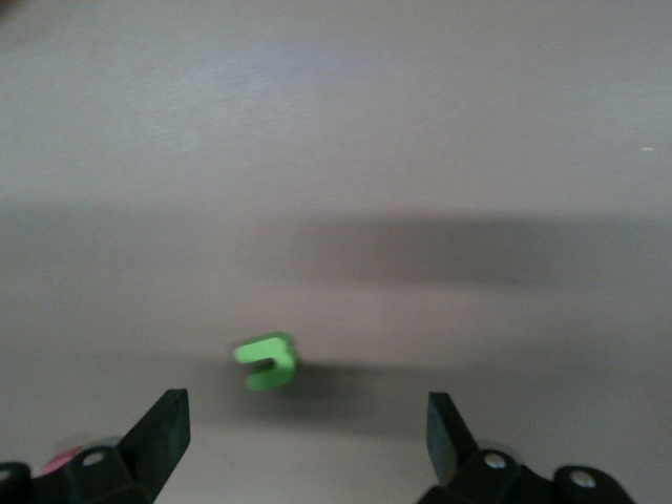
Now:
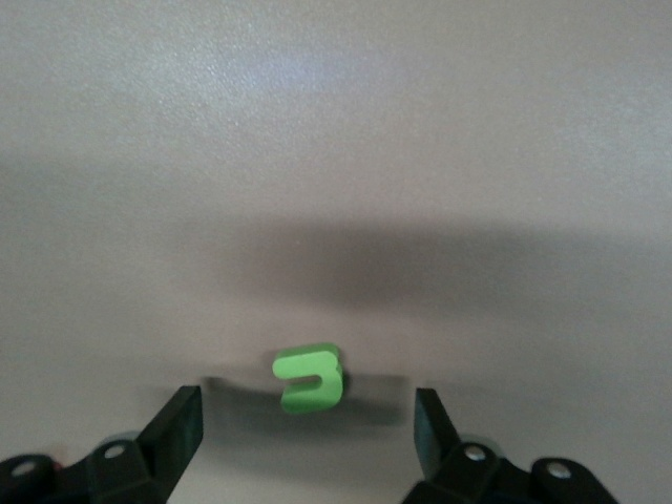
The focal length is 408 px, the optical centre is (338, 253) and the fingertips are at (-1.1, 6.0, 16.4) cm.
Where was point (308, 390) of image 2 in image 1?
[268, 370]
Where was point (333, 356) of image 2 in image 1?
[284, 342]
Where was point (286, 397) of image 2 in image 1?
[249, 377]
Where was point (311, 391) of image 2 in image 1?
[270, 371]
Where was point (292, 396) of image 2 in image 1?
[254, 376]
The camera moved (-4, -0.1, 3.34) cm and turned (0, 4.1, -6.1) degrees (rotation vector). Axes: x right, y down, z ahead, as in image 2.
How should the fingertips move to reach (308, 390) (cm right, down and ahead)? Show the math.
In image 1: (268, 370)
Lens distortion: small
Without the rotation = (268, 370) rotated by (0, -4.1, 6.1) degrees = (225, 362)
Disparity in x = 225 - 308 = -83 px
Pixels from centre = 225 - 338 = -113 px
Depth = (focal length · move right - pixels from centre · move ahead) / disparity = (408 · (-4) - (-113) · 3.34) / (-83) = (-1632 - (-377.42)) / (-83) = -1254.58 / (-83) = 15.1 cm
Right of the camera = (x - centre x) · depth / focal length = (308 - 338) · 15.1 / 408 = -1.1 cm
Down from the camera = (y - centre y) · depth / focal length = (390 - 253) · 15.1 / 408 = 5.1 cm
Offset = (right, down, depth) - fingertips = (-1.1, 5.1, 15.1) - (-1.1, 6.0, 16.4) = (0.0, -0.9, -1.3) cm
Would the fingertips close on that exact spot? maybe
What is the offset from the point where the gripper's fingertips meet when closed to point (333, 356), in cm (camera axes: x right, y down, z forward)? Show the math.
In image 1: (284, 342)
Lens distortion: small
Without the rotation = (284, 342) rotated by (0, -4.1, 6.1) degrees = (245, 335)
Disparity in x = 245 - 333 = -88 px
Pixels from centre = 245 - 338 = -93 px
Depth = (focal length · move right - pixels from centre · move ahead) / disparity = (408 · (-4) - (-93) · 3.34) / (-88) = (-1632 - (-310.62)) / (-88) = -1321.38 / (-88) = 15.0 cm
Right of the camera = (x - centre x) · depth / focal length = (333 - 338) · 15.0 / 408 = -0.2 cm
Down from the camera = (y - centre y) · depth / focal length = (356 - 253) · 15.0 / 408 = 3.8 cm
Offset = (right, down, depth) - fingertips = (-0.2, 3.8, 15.0) - (-1.1, 6.0, 16.4) = (0.9, -2.2, -1.4) cm
Would the fingertips close on that exact spot? no
